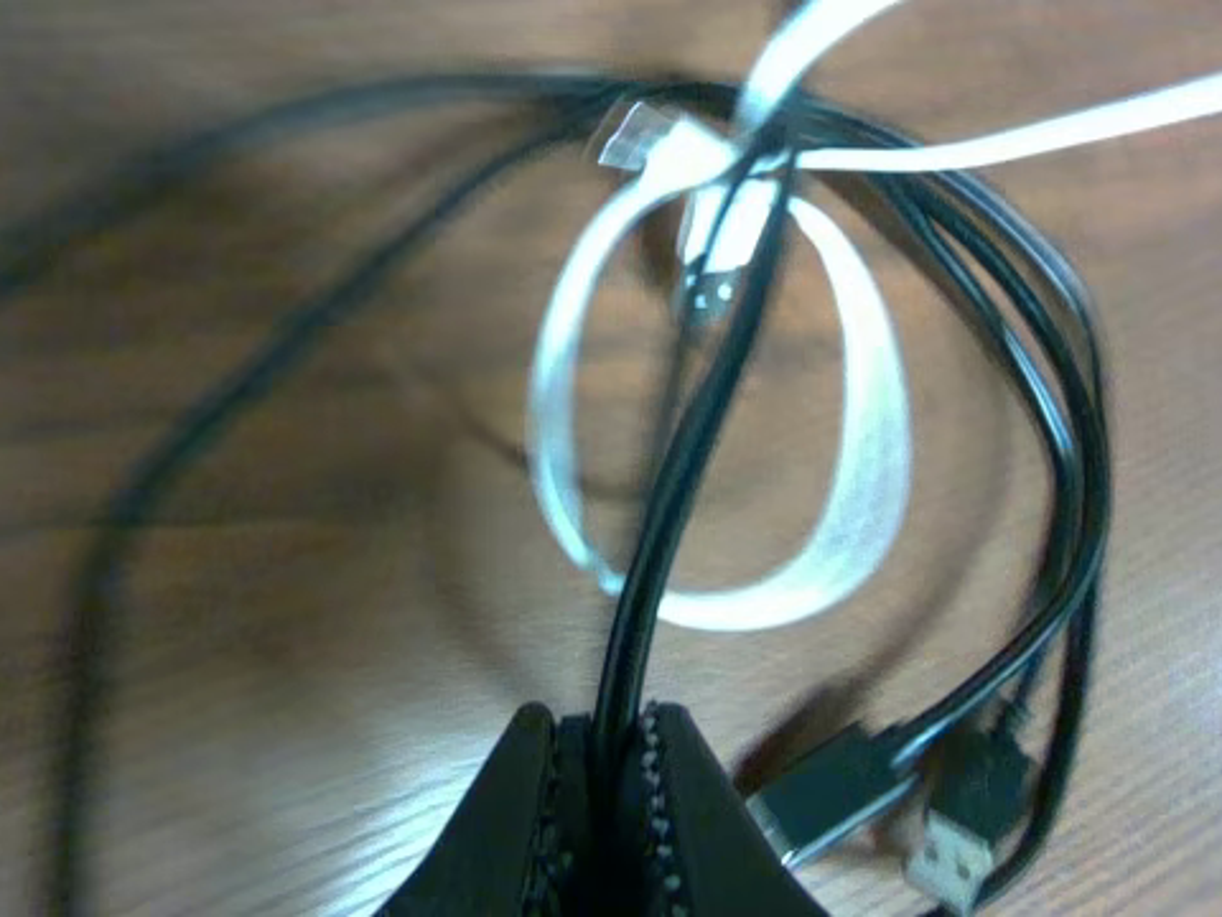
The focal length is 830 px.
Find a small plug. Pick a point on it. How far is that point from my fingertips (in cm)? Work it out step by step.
Where the fingertips would meet: pixel (596, 752), depth ~ 9.5 cm
Small plug: pixel (981, 790), depth ~ 16.6 cm
Ahead = object depth - fingertip depth = 16.6 - 9.5 = 7.1 cm
Right of the fingertips ~ 7.7 cm
Down from the fingertips ~ 3.3 cm
Total distance = sqrt(ahead**2 + right**2 + down**2) = sqrt(7.1**2 + 7.7**2 + 3.3**2) = 11.0 cm
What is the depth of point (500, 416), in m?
0.15
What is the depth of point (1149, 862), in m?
0.18
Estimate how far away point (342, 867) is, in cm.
13.5
